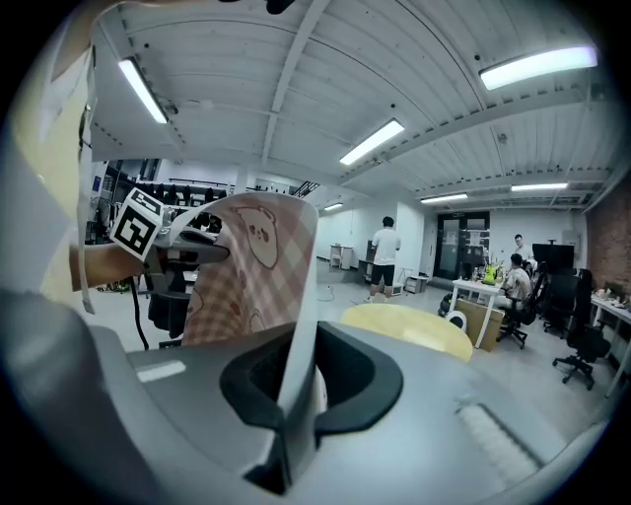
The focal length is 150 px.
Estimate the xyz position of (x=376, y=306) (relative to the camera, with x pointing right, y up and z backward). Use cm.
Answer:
(33.8, -34.8, -82.1)

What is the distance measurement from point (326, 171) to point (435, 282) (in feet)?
16.526

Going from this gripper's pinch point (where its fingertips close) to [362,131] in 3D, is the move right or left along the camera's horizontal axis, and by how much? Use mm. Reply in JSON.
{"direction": "right", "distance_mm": 675}

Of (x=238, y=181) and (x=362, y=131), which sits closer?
(x=362, y=131)

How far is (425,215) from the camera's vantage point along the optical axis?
4.162 meters

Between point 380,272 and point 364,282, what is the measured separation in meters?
1.810

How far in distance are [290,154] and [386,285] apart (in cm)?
332.1

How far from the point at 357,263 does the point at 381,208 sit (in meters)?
1.908

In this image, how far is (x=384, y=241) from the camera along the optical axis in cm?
251.2

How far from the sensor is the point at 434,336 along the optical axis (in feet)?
1.573

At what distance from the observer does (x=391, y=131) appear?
1.361 metres

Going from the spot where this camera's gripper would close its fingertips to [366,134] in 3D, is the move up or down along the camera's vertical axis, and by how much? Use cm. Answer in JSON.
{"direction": "up", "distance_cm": 188.3}

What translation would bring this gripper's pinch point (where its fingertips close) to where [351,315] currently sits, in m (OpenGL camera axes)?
(0.162, -0.274, -0.572)

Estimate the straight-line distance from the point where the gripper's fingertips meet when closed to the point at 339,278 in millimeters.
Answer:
4178

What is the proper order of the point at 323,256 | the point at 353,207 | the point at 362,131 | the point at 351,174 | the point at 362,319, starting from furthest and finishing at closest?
1. the point at 323,256
2. the point at 353,207
3. the point at 351,174
4. the point at 362,131
5. the point at 362,319

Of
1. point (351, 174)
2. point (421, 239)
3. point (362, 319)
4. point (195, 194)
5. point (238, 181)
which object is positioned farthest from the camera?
point (421, 239)

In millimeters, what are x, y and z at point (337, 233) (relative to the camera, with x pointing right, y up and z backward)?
(738, 623, -6007)

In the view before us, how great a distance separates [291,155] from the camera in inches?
113.42

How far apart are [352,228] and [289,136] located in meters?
3.633

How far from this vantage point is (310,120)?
1.816 meters

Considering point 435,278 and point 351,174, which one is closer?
point 351,174

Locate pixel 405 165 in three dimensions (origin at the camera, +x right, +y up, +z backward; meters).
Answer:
(1.806, 1.750, -2.606)

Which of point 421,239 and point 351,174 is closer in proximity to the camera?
point 351,174

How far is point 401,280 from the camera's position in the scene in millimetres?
3669

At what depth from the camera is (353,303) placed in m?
2.699

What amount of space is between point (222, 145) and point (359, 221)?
439.6cm

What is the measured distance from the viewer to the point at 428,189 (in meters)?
3.355
